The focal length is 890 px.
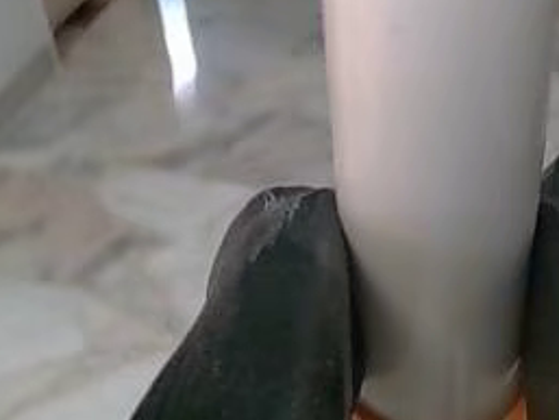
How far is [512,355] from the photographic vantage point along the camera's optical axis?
91 mm

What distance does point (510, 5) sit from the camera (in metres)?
0.071

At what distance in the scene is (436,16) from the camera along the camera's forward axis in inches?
2.77

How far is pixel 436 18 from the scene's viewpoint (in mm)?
70

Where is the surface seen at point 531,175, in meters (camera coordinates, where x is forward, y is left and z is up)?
(0.082, -0.024, 0.003)

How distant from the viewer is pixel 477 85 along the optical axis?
7.5cm

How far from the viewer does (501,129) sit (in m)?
0.078

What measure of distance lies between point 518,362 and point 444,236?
0.79 inches

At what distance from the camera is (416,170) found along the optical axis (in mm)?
79

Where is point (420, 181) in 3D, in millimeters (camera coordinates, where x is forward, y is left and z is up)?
(79, -13, 3)

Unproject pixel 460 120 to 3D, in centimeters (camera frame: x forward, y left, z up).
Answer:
(7.6, -1.6, 0.8)

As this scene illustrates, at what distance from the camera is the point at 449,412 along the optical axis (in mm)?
92

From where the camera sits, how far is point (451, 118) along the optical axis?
7.6 centimetres
